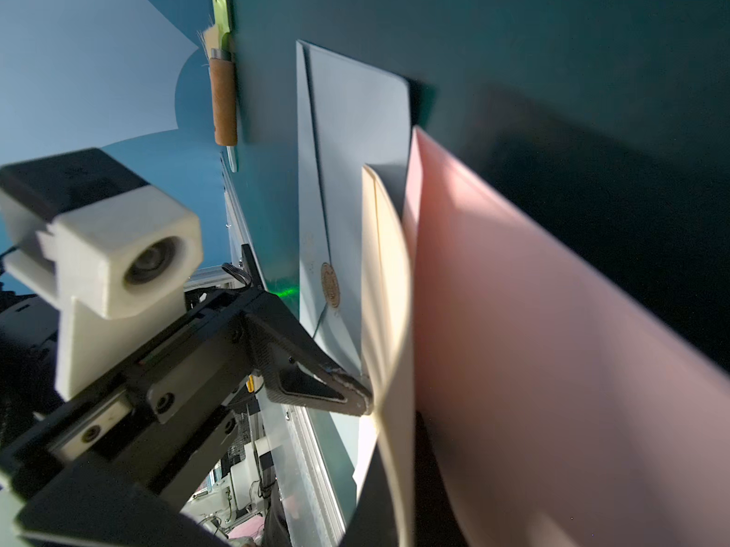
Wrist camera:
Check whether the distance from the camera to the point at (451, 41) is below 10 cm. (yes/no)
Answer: Yes
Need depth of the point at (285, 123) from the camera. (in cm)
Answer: Roughly 20.8 cm
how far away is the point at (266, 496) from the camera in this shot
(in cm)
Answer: Roughly 91.2 cm
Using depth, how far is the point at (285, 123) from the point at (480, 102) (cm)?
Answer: Roughly 17.0 cm
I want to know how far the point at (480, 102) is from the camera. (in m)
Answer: Roughly 0.069 m
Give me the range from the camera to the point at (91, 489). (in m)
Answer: Roughly 0.104 m
